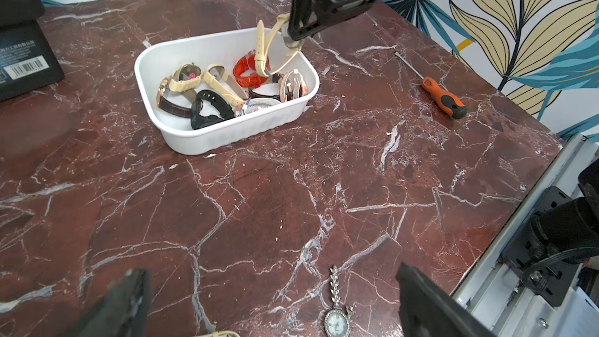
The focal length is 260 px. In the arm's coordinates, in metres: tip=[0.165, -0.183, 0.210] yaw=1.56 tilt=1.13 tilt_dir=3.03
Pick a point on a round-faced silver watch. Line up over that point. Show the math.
Round-faced silver watch: pixel (335, 325)
Where the gripper would land: (230, 317)
Offset right in the image ≈ 0.107 m
Offset up in the image ≈ -0.006 m
Image right, in the arm's axes = (cos(yaw), sin(yaw)) = (cos(1.56), sin(1.56)) = (0.011, 1.000)
Image up, in the arm's axes = (-sin(yaw), cos(yaw)) = (-1.000, 0.011)
Move = offset right * image right + offset up * image up = 0.107 * (0.011, 1.000) + (-0.006) * (-1.000, 0.011) = (0.007, 0.107) m
Target = tip + move = (0.165, -0.183) + (0.007, 0.107) = (0.172, -0.076) m
Length of the move = sqrt(0.007^2 + 0.107^2) = 0.107 m
Lined up before moving (within 0.02 m)? 0.107 >= 0.02, so no
